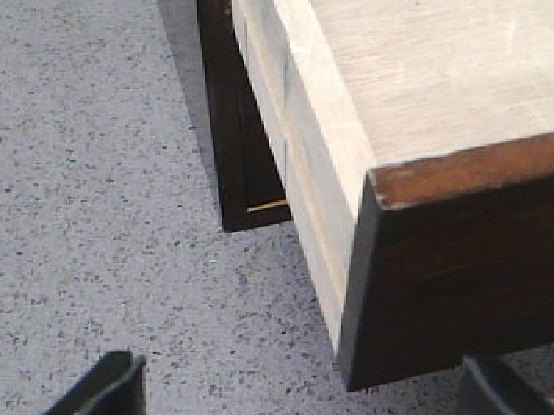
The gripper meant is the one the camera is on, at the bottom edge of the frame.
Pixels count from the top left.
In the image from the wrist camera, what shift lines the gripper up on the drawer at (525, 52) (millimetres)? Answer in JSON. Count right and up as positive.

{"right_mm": 78, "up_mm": 23}

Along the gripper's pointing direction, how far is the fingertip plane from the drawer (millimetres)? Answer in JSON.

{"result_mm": 166}

